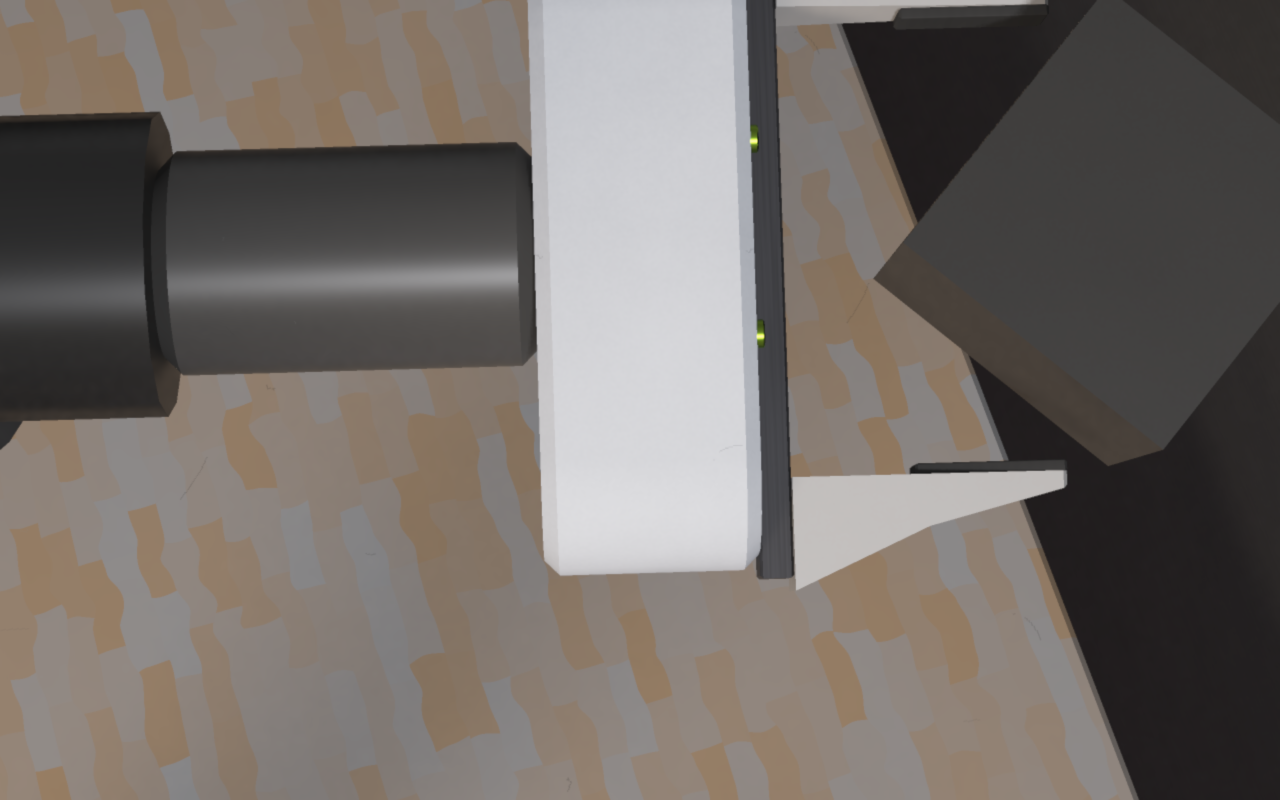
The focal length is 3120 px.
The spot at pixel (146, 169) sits 53.7 cm from the camera.
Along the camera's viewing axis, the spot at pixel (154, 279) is 53.9 cm out.
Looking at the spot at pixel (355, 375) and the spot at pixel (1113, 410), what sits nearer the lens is the spot at pixel (1113, 410).
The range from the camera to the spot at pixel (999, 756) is 90.4 cm.
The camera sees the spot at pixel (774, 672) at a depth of 91.4 cm.
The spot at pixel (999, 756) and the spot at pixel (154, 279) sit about 42.8 cm from each other.
